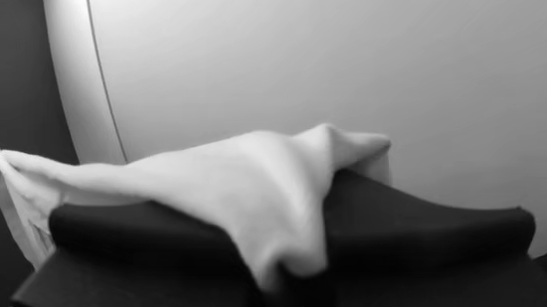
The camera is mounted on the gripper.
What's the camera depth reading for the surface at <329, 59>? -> 760 mm.
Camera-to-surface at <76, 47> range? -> 1320 mm.
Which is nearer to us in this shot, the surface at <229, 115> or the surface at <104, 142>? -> The surface at <229, 115>.
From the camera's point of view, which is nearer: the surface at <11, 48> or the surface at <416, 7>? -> The surface at <416, 7>.
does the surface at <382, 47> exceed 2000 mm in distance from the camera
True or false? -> False.
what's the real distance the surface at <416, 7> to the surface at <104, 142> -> 1377 mm.
